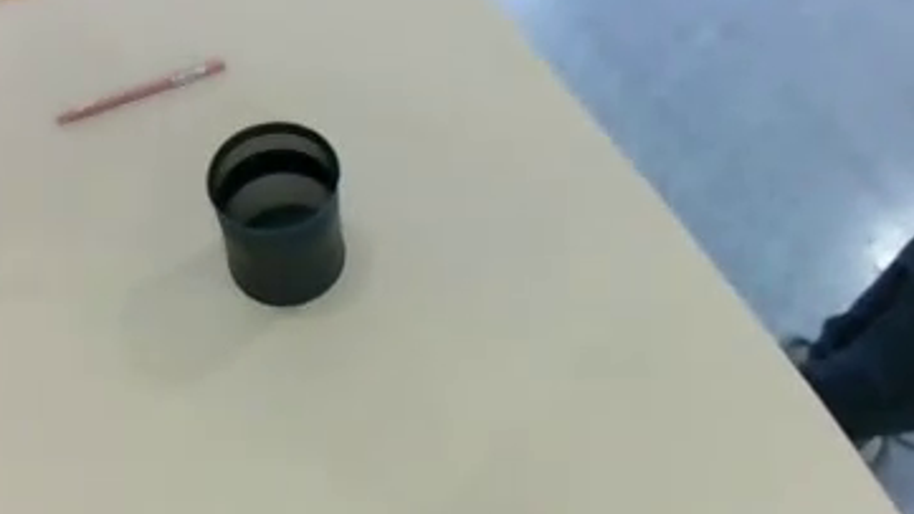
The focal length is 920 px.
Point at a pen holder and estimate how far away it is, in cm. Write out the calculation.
Location: (274, 173)
Edge pixels: (270, 125), (281, 305)
Size in pixels = sqrt((281 - 270)**2 + (305 - 125)**2) = 180 px
Actual size ~ 12.0 cm
Distance = focal length * actual size / size in pixels = 920 * 12.0 / 180 = 61.3 cm
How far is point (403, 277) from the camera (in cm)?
63.7
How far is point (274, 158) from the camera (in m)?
0.59
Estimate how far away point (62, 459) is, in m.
0.57
